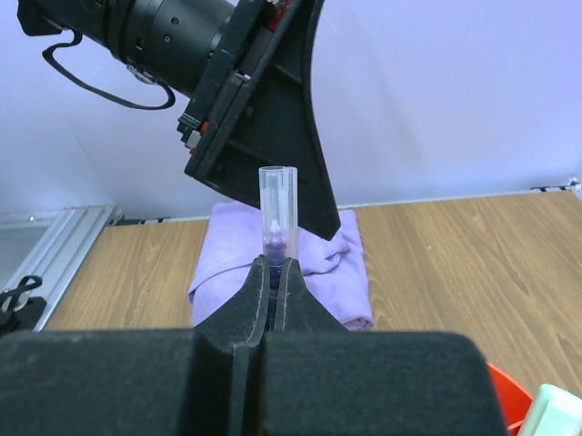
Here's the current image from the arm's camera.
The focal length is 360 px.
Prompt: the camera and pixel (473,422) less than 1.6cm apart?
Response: No

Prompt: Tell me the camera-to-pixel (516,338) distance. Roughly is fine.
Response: Approximately 35cm

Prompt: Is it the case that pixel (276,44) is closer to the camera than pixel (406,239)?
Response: Yes

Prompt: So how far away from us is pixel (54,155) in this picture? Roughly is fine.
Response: Approximately 53cm

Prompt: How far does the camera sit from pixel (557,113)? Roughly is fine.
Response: Approximately 50cm

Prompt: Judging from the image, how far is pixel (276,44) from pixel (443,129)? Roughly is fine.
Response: Approximately 43cm

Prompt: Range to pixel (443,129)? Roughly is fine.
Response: Approximately 51cm

